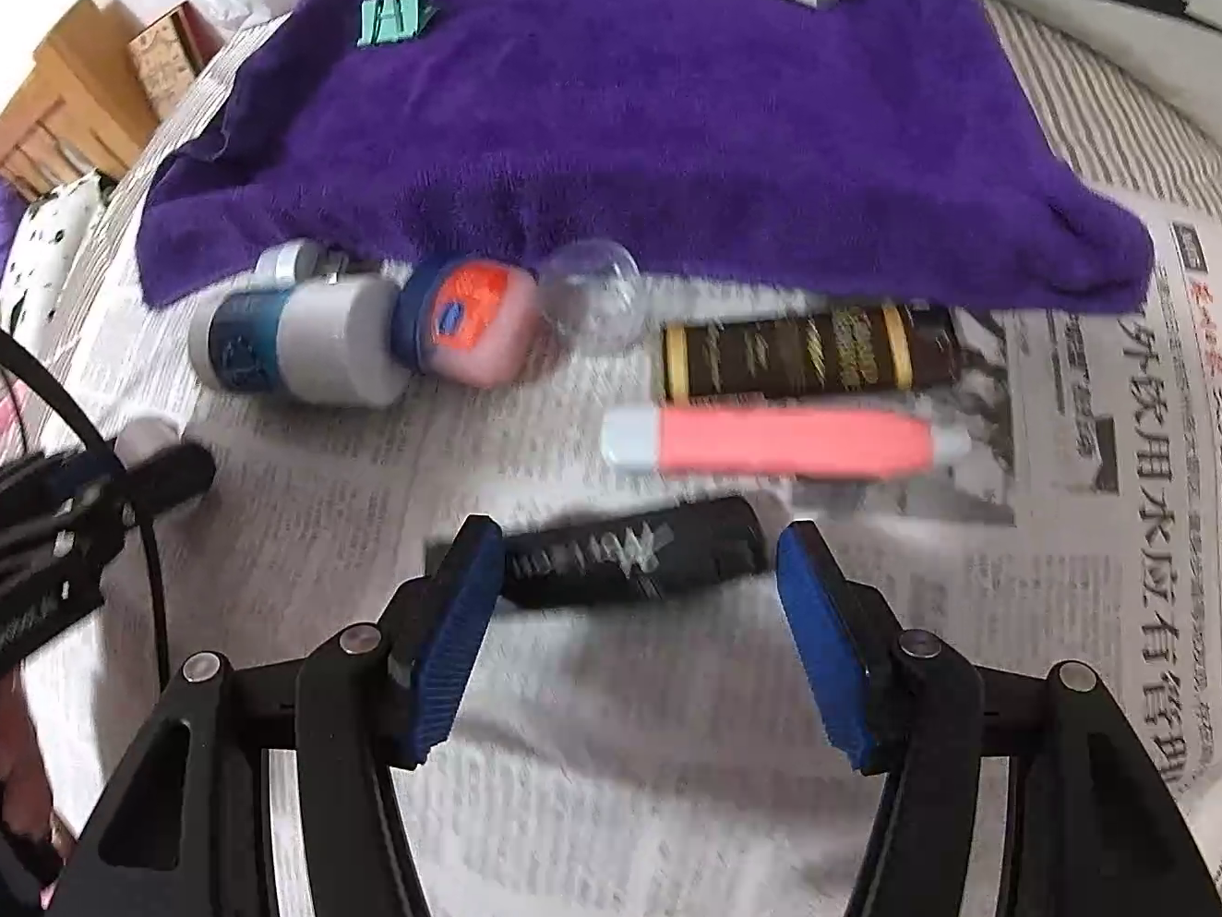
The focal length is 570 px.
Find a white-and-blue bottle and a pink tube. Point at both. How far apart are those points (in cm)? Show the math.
White-and-blue bottle: at (302, 338), depth ~ 13.0 cm
Pink tube: at (776, 443), depth ~ 12.5 cm
Difference in the image plane ~ 12.2 cm
Depth difference = 13.0 - 12.5 = 0.5 cm
Total distance = sqrt(difference in the image plane**2 + depth difference**2) = sqrt(12.2**2 + 0.5**2) = 12.2 cm
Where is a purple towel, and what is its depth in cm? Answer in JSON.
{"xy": [629, 118], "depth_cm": 18.1}
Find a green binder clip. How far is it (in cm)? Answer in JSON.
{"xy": [389, 16], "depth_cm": 22.8}
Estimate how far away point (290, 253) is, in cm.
16.0
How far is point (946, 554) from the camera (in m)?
0.117
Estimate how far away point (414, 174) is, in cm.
14.1
